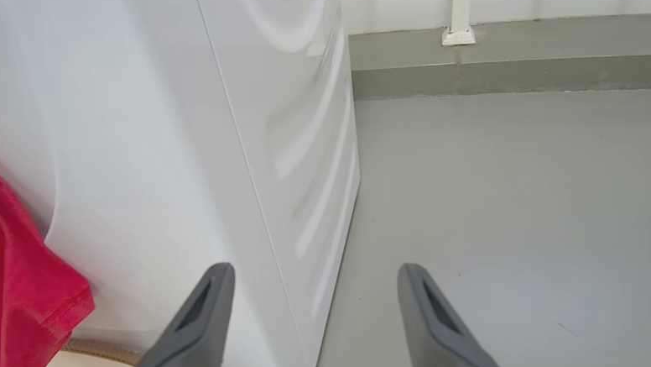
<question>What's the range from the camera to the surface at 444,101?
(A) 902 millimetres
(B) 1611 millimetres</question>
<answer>(A)</answer>
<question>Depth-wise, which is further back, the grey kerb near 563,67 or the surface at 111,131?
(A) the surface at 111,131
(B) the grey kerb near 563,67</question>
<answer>(B)</answer>
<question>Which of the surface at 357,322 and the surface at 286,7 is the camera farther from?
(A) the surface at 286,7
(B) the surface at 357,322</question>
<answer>(B)</answer>
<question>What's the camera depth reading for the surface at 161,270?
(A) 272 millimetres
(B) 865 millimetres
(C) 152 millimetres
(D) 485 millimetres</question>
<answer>(A)</answer>
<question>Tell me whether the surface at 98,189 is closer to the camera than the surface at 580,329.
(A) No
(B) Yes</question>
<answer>(B)</answer>
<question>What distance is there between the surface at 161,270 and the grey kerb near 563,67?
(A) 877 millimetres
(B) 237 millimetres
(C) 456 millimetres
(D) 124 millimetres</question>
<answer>(A)</answer>
